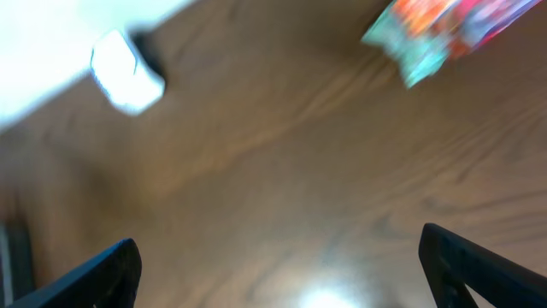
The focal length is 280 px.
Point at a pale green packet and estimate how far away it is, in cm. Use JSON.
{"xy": [420, 52], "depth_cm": 39.5}
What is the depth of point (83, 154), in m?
0.601
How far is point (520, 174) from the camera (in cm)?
36.0
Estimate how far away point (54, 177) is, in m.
0.619
